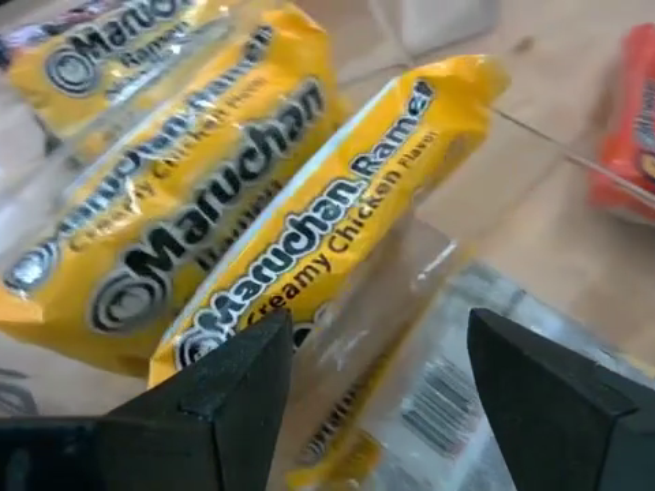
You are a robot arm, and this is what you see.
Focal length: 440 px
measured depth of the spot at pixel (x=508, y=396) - 0.08 m
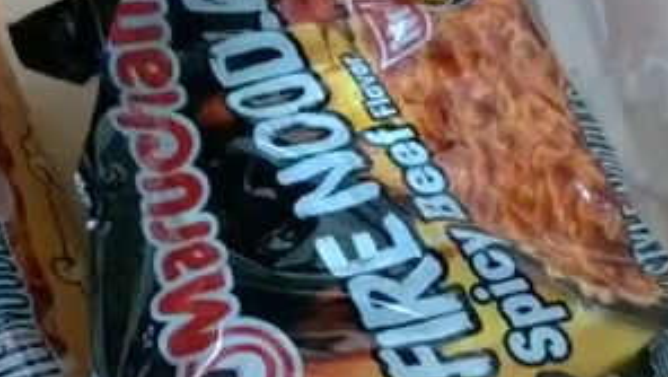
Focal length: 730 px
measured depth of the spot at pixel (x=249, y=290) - 0.13 m
